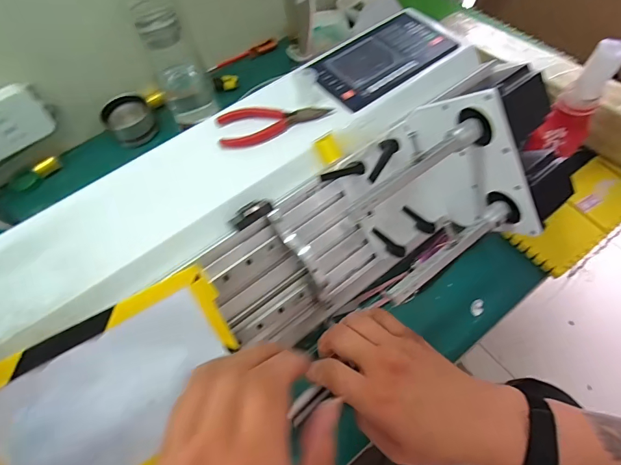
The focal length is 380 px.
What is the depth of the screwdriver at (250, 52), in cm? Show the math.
Edges: (210, 71), (277, 40)
Real size parallel to the image plane ≈ 13.4 cm
Size in the image = √((277 - 210)² + (71 - 40)²) = 74 px
Depth = focal length · real size / size in the image = 380 · 13.4 / 74 = 68.8 cm
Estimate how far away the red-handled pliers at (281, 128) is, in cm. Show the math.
Edges: (219, 144), (333, 110)
Real size parallel to the image plane ≈ 12.7 cm
Size in the image = √((333 - 219)² + (144 - 110)²) = 119 px
Depth = focal length · real size / size in the image = 380 · 12.7 / 119 = 40.6 cm
